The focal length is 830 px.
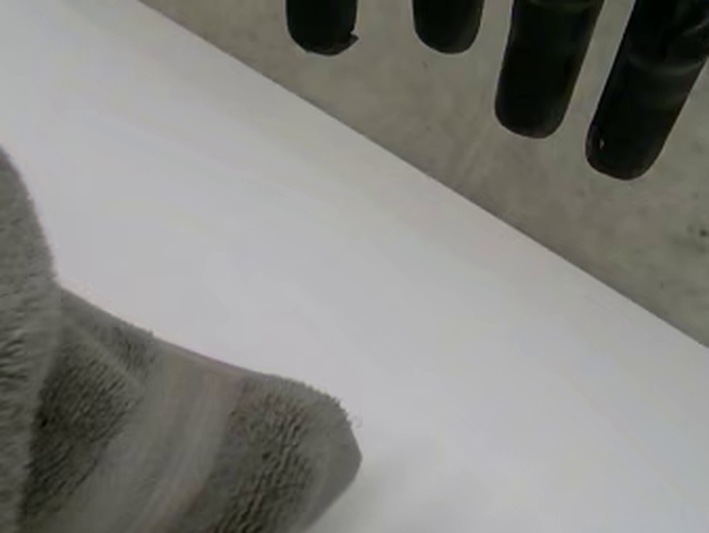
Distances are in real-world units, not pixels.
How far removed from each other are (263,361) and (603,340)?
31.4 cm

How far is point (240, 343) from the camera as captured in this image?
1.248ft

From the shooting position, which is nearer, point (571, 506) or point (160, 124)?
point (571, 506)

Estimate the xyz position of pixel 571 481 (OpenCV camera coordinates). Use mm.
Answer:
(103, 103, 396)

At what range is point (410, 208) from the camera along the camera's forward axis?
685 mm

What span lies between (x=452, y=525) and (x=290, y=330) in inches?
5.21

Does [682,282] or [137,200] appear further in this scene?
[682,282]

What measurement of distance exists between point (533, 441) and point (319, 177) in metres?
0.310

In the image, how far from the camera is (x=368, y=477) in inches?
12.96

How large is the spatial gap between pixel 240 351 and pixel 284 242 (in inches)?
5.72

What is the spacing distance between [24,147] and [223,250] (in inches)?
5.26

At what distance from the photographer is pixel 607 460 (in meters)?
0.432

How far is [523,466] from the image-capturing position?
0.391 m

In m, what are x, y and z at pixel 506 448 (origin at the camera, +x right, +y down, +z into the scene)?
(0.073, 0.088, 0.399)

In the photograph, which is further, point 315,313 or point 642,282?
point 642,282

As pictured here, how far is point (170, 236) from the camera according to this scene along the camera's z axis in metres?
0.452

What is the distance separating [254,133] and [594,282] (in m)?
0.317

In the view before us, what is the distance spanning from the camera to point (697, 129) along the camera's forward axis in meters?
0.691

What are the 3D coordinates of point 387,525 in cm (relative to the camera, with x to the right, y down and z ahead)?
(1.2, 9.8, 30.9)

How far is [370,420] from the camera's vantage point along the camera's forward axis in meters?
0.370

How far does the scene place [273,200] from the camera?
567mm
